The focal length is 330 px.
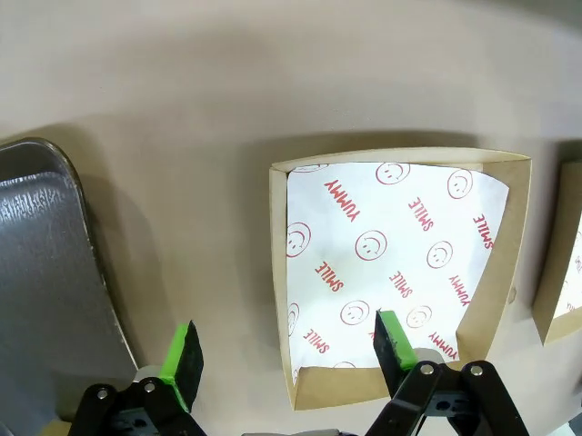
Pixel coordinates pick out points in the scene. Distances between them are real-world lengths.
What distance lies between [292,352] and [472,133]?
0.544ft

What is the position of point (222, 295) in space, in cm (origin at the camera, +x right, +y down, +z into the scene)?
(-3.7, 4.0, 17.6)

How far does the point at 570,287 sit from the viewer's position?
0.20 meters

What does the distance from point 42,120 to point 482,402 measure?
8.77 inches

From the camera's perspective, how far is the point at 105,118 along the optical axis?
13.8 cm

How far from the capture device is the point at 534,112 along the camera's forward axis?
0.15 m

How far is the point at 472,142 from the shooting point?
6.25 inches

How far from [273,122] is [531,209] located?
17.4 centimetres

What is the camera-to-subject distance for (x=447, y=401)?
0.279ft

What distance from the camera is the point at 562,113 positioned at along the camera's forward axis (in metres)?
0.16

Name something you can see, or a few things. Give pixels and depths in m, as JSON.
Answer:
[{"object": "open box", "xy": [391, 263], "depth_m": 0.178}]

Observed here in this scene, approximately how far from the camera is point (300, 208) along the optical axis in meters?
0.16

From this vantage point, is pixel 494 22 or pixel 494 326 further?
pixel 494 326

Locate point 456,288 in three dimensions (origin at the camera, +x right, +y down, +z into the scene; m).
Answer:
(0.106, 0.042, 0.189)

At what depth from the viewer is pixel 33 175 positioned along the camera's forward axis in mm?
139

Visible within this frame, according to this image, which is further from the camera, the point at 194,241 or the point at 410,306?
the point at 410,306

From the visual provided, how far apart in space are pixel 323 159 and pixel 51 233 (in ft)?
0.50
